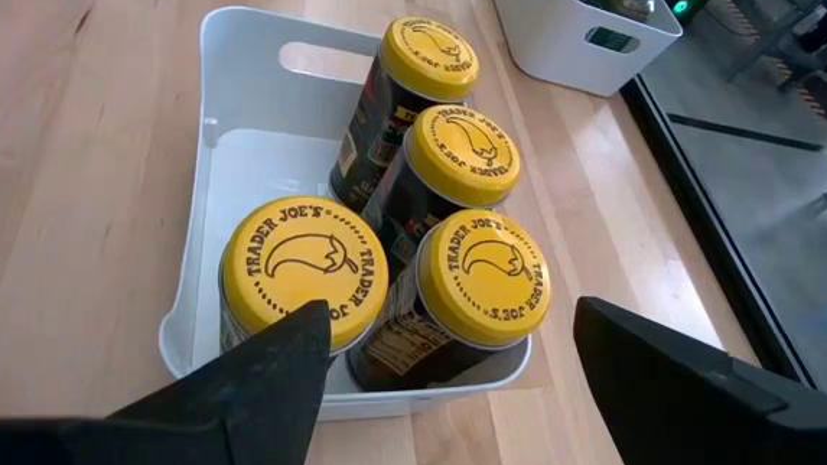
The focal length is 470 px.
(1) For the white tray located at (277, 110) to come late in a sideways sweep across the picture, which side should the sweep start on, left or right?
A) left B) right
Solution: B
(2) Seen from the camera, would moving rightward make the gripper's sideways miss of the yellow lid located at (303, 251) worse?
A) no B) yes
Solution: B
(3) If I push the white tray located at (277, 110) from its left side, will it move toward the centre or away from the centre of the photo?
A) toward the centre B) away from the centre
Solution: A
